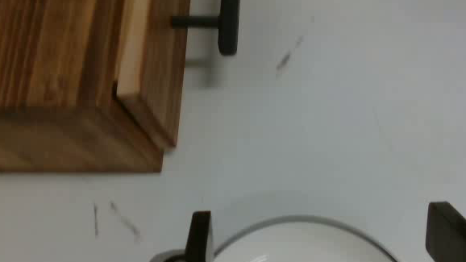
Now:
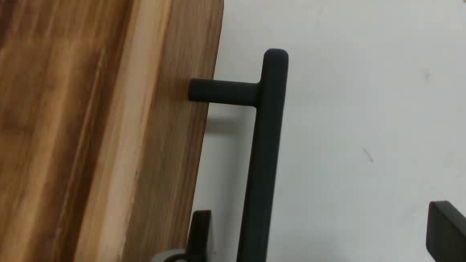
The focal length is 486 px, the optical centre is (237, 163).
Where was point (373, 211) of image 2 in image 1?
out of view
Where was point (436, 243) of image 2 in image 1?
on the gripper
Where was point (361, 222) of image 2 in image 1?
[301, 1]
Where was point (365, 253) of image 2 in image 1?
[304, 17]
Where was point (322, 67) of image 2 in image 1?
out of view
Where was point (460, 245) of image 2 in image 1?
on the gripper
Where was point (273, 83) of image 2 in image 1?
out of view
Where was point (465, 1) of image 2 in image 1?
out of view
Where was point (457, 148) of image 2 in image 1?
out of view
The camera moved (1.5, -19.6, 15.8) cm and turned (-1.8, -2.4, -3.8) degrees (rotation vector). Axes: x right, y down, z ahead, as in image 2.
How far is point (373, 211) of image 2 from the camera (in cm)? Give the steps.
Same point in image 1: out of view, so can't triangulate
Depth ≈ 29.2 cm
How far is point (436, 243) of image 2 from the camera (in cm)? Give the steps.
Same point in image 1: it moves with the camera, so can't triangulate
Depth ≈ 17.5 cm
